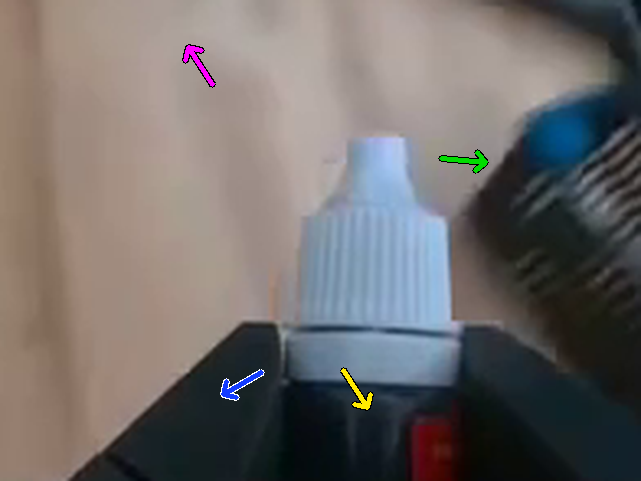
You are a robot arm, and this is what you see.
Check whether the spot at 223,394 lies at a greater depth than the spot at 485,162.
nope
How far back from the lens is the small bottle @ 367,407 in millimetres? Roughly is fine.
98 mm
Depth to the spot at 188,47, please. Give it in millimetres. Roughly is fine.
380 mm
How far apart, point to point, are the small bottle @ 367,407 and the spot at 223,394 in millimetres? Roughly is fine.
16 mm
